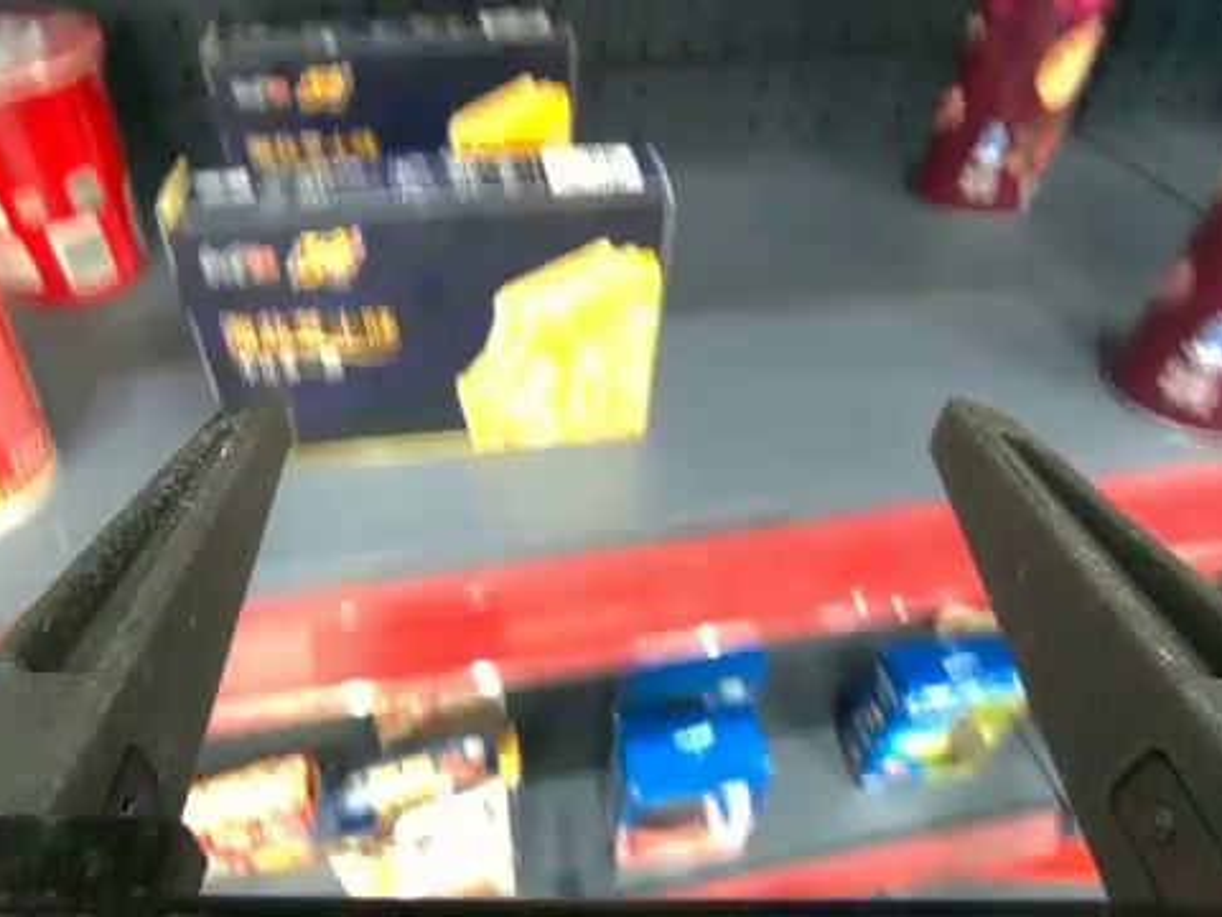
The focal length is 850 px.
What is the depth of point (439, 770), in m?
0.504
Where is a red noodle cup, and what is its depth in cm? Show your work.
Location: (1034, 39)
Edge pixels: (959, 79), (1067, 118)
Apparent size = sqrt((1067 - 959)**2 + (118 - 79)**2) = 115 px
True size ~ 5.8 cm
Depth = focal length * true size / apparent size = 850 * 5.8 / 115 = 42.9 cm
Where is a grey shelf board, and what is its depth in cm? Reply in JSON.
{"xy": [864, 304], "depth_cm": 40.7}
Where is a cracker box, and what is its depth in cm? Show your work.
Location: (418, 85)
Edge pixels: (211, 97), (575, 77)
Apparent size = sqrt((575 - 211)**2 + (97 - 77)**2) = 365 px
True size ~ 15.9 cm
Depth = focal length * true size / apparent size = 850 * 15.9 / 365 = 37.0 cm
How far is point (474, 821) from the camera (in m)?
0.508
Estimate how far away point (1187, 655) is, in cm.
7.7
